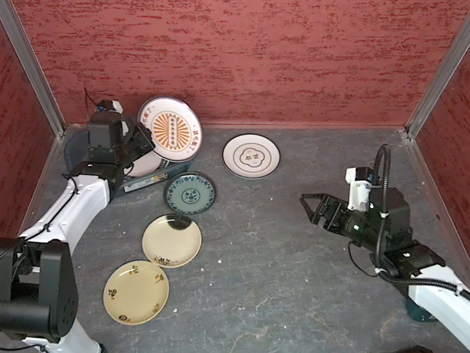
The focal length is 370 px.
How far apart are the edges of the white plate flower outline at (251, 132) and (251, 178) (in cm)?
17.2
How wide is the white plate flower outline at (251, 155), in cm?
18.8
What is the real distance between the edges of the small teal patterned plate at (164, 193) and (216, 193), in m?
0.15
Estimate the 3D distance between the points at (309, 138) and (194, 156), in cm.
45.9
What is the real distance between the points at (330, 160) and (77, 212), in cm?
84.0
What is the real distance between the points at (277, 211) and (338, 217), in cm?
32.2
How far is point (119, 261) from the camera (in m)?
0.93
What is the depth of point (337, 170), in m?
1.14
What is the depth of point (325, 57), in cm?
107.4
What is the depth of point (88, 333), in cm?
82.6
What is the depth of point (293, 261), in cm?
94.6
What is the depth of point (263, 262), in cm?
94.1
